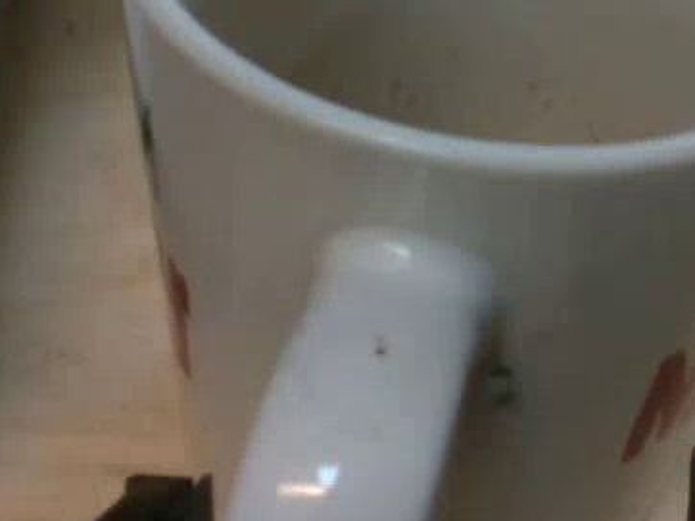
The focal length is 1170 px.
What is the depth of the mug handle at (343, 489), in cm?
9.6
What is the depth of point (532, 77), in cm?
18.0
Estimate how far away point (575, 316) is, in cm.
11.5
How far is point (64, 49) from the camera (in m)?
0.25
